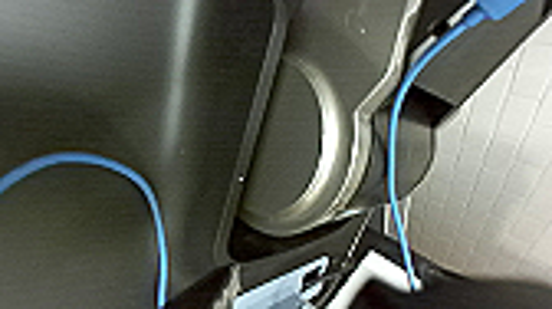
the spot at pixel [159, 244] further than 100 mm from cam
[A] Yes
[B] No
Answer:
[A] Yes
Would the spot at pixel [343, 264] be more than 300 mm from the camera in this shot?
[A] No
[B] Yes
Answer:
[B] Yes
Can you tell me whether the spot at pixel [441, 24] or the spot at pixel [481, 70] is closer to the camera?
[A] the spot at pixel [441, 24]
[B] the spot at pixel [481, 70]
Answer:
[A] the spot at pixel [441, 24]
So is the spot at pixel [261, 198] further from the camera than 400 mm, would you say?
[A] No
[B] Yes
Answer:
[A] No
I'm checking: the spot at pixel [461, 248] further than 2000 mm from the camera?
[A] Yes
[B] No
Answer:
[B] No
